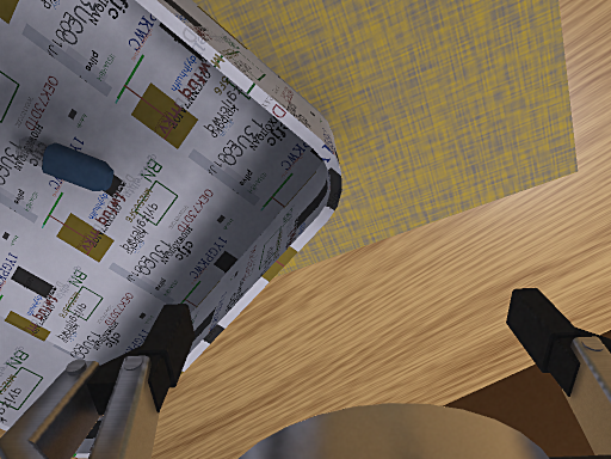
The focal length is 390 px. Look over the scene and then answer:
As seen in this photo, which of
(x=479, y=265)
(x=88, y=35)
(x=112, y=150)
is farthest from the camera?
(x=479, y=265)

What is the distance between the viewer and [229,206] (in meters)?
0.243

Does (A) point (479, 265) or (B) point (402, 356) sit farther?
(B) point (402, 356)

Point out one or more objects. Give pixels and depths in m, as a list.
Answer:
- plug [67,164]: 0.218 m
- bin [168,194]: 0.240 m

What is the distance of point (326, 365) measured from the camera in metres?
0.306

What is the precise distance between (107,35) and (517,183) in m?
0.244

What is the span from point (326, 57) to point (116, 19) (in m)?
0.108

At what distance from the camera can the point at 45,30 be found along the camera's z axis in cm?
20.1

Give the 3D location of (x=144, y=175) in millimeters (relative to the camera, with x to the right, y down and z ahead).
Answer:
(-96, -33, 235)

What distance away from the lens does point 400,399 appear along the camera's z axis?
322 millimetres

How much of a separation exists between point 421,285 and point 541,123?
0.401 feet

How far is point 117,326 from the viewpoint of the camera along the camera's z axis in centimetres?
28.7

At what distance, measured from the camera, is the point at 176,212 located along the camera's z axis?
0.805 ft

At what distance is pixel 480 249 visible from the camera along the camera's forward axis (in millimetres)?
258

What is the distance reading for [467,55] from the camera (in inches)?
8.11

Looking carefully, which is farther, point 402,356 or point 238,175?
point 402,356

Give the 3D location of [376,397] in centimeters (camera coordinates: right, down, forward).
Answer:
(5.8, 13.8, 32.1)

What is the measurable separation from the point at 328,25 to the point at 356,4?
0.017m
